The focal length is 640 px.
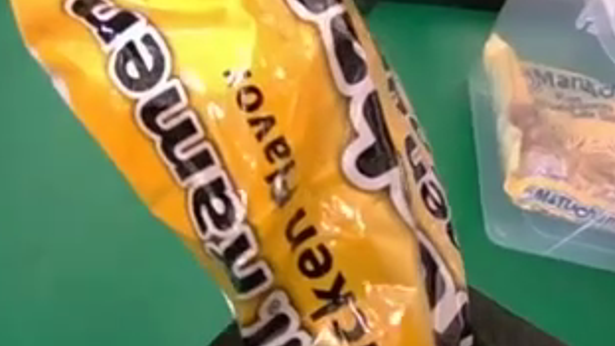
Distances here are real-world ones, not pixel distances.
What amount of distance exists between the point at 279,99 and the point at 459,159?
0.338 metres

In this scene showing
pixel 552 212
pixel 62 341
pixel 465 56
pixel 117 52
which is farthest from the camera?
pixel 465 56

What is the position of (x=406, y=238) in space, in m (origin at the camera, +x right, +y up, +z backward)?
(0.011, -0.008, -0.074)

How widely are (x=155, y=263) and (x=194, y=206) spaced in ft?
0.779

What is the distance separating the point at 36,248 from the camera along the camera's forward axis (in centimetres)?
28.5

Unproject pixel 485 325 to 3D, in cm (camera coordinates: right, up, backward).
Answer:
(2.3, -2.0, -8.2)

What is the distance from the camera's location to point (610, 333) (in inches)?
13.59

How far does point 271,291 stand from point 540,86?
0.322 metres

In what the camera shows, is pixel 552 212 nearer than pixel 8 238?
No

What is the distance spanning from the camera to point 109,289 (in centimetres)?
28.2

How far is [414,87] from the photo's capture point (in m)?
0.421

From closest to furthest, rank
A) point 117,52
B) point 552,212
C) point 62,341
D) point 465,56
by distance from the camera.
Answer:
point 117,52 < point 62,341 < point 552,212 < point 465,56

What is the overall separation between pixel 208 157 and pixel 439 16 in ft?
1.433

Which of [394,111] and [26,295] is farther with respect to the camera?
[26,295]

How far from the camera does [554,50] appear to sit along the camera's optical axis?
1.136ft

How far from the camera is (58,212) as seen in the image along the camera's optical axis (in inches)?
11.72

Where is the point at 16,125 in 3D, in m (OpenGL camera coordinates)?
(-0.145, 0.024, -0.319)

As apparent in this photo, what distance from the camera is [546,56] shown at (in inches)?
13.88

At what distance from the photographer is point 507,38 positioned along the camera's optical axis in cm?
40.0

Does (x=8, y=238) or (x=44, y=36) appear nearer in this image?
(x=44, y=36)

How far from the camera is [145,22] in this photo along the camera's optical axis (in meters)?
0.067

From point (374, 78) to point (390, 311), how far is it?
28 mm

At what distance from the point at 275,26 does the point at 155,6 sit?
0.013 m
